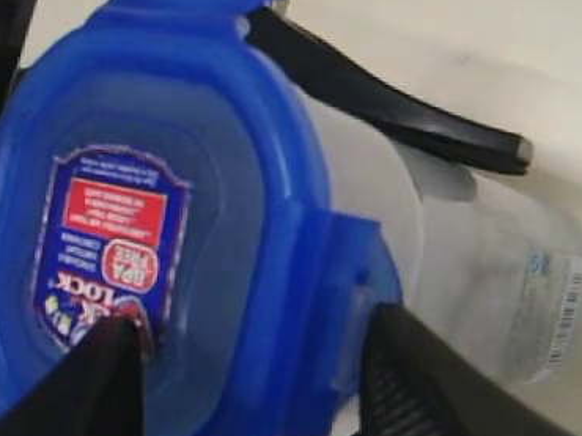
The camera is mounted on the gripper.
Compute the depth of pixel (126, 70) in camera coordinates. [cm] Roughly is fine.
Roughly 13 cm.

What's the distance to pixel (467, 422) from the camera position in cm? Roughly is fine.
Roughly 8 cm.

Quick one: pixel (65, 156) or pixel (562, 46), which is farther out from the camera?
Pixel (562, 46).

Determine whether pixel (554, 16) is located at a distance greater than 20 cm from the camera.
Yes.

